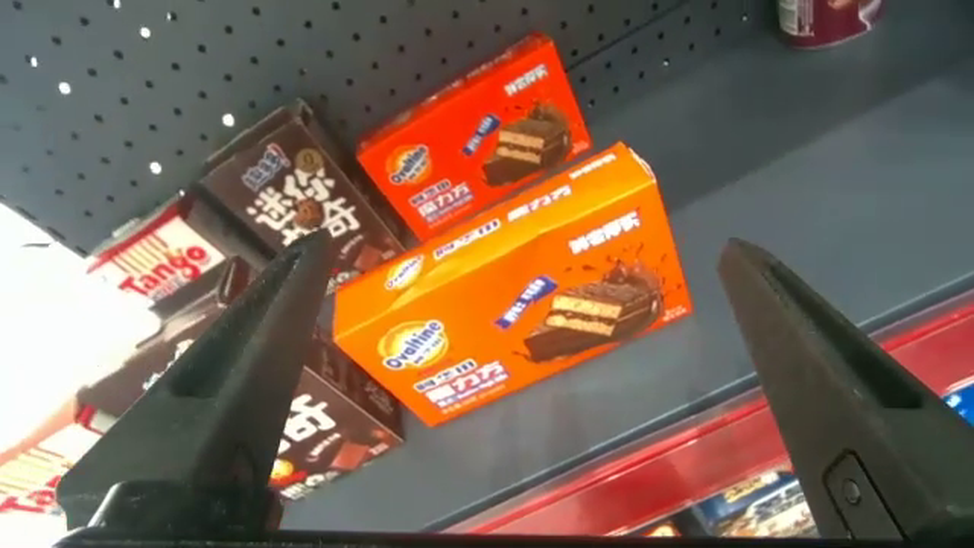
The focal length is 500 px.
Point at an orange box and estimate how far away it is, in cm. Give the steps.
Location: (495, 130)
Edges: (383, 193), (569, 85)
Size in the image = √((569 - 383)² + (193 - 85)²) = 215 px
Real size ≈ 17.1 cm
Depth = focal length · real size / size in the image = 500 · 17.1 / 215 = 39.8 cm
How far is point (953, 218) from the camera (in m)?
0.253
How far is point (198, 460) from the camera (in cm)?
6.8
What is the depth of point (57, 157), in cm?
37.8
